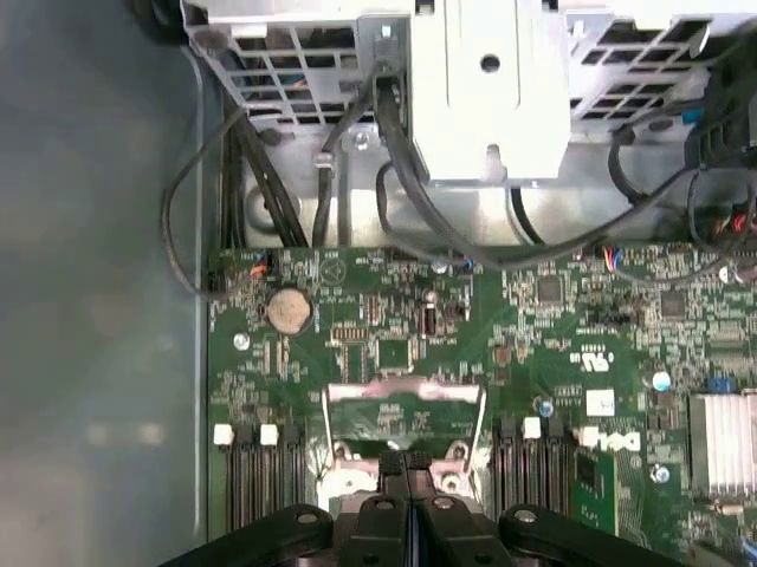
Starting a slow downward pan at the top of the picture, which would a viewer see before the other: the grey drive cage or the finned heatsink?

the grey drive cage

If a background remover erased everything farther away than the nearer of the grey drive cage and the coin battery at pixel column 290, row 310, would the grey drive cage survive?

yes

Should someone behind the camera, looking the same way, grab the finned heatsink with their right or left hand if they want to reach across their body?

left

Which of the coin battery at pixel column 290, row 310 or the grey drive cage could a straight wire from the camera reach using the shorter length?

the grey drive cage

Of right or left, which half of the picture contains the finned heatsink?

right

With image x growing to the right, if the target is the coin battery at pixel column 290, row 310 and the gripper is at the grey drive cage, is the error (target x minus gripper x) negative or positive?

negative

